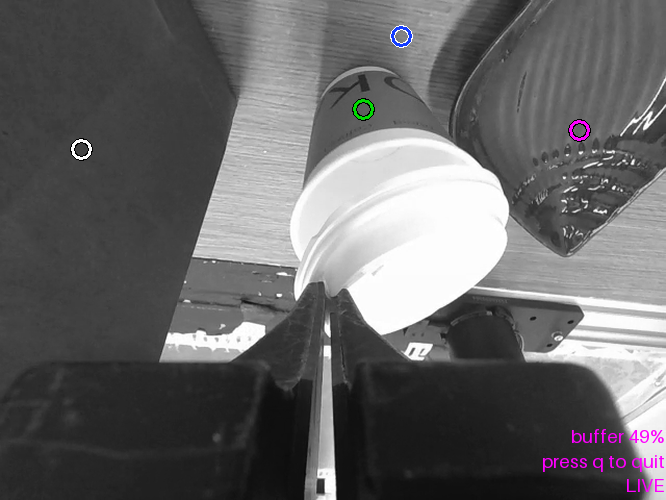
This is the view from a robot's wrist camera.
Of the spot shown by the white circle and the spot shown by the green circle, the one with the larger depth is the spot shown by the green circle.
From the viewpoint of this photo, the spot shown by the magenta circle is 0.254 meters away.
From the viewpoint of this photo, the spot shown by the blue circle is 0.227 meters away.
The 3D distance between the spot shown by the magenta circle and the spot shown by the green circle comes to 0.161 meters.
